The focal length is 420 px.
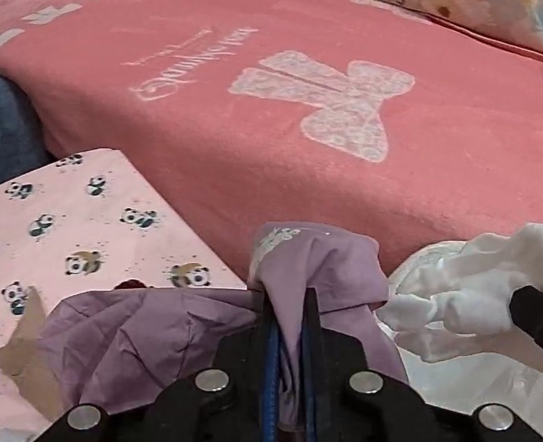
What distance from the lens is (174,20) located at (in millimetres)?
659

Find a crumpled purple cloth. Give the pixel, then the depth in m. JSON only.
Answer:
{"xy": [326, 276], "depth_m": 0.123}

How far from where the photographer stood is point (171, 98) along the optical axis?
1.571ft

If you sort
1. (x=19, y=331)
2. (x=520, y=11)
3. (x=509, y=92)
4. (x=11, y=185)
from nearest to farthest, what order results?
(x=19, y=331)
(x=11, y=185)
(x=509, y=92)
(x=520, y=11)

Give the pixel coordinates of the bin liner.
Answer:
(482, 388)

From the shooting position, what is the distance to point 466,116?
549mm

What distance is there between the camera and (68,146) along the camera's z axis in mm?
597

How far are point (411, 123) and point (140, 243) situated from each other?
0.365 metres

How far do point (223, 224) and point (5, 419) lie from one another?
1.159 ft

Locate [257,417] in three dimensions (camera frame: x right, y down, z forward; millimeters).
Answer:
(-3, 36, 70)

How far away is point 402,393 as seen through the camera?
0.234ft

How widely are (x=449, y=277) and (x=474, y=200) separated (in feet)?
0.912

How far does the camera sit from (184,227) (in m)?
0.403

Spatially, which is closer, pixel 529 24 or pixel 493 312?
pixel 493 312

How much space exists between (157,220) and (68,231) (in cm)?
9.1

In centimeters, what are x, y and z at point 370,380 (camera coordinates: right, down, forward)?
(1.9, 3.1, 7.5)

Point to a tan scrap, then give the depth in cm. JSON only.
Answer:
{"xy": [25, 347], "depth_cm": 26.4}

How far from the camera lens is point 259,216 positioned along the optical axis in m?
0.494

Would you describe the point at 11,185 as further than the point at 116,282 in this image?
Yes

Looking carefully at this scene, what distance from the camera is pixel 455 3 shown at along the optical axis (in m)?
0.803
